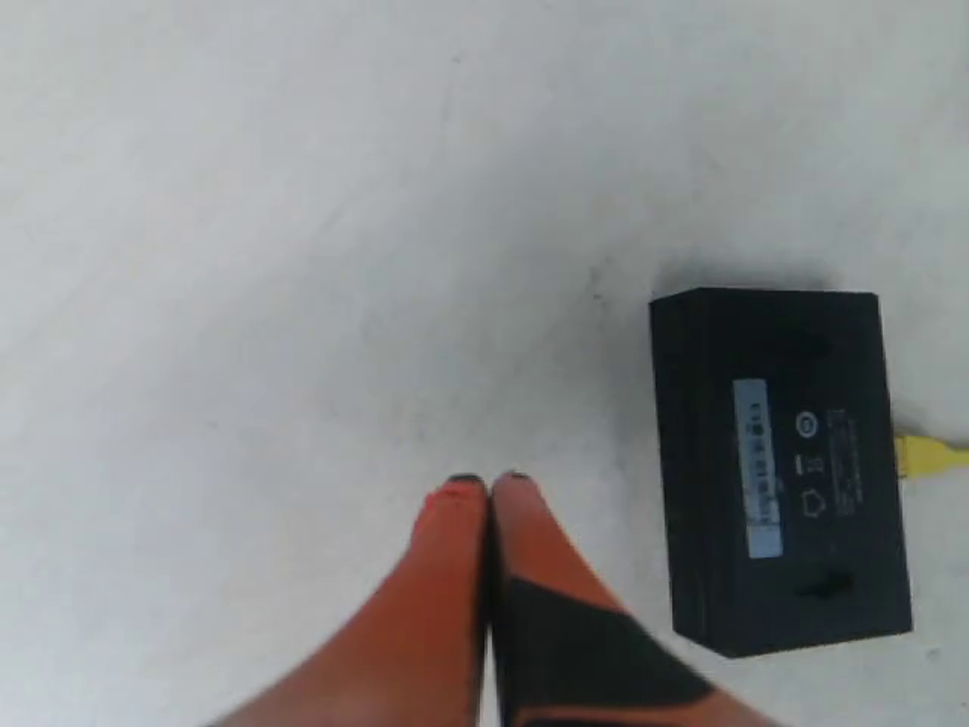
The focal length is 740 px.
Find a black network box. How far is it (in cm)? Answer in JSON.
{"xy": [785, 536], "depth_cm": 17.0}
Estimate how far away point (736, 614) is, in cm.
16.4
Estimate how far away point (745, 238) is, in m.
0.20
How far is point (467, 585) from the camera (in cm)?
8.3
